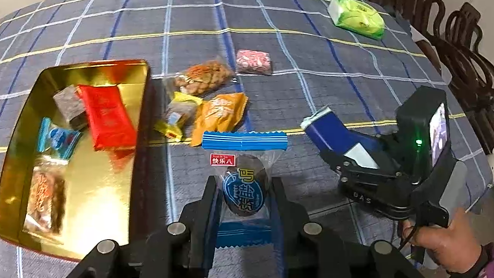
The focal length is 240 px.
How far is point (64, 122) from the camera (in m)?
0.251
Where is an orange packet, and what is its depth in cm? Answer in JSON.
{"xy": [222, 111], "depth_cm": 26.0}
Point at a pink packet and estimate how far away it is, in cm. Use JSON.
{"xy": [253, 62], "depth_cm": 33.7}
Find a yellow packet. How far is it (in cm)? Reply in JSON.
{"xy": [178, 113], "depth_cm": 26.8}
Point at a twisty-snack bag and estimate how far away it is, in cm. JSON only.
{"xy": [205, 78], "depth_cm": 30.9}
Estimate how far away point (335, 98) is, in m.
0.357
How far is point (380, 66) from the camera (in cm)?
44.4
